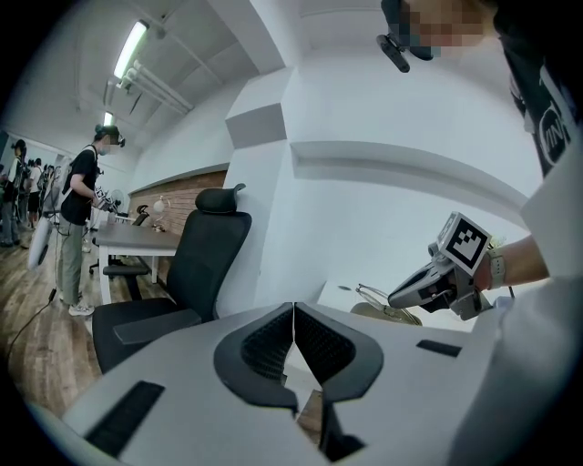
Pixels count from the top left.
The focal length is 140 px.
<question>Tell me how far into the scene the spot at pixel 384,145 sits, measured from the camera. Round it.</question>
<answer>21 inches.</answer>
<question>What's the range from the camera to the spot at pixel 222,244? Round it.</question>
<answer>22 inches.</answer>
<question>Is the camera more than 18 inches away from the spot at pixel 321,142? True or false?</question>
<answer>True.</answer>
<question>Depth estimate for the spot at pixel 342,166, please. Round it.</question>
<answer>29 inches.</answer>
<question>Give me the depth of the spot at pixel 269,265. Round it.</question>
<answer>28 inches.</answer>
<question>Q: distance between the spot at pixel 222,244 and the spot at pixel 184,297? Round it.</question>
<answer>14 inches.</answer>
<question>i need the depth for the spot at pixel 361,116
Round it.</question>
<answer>23 inches.</answer>
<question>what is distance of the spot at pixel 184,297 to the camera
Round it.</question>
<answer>21 inches.</answer>
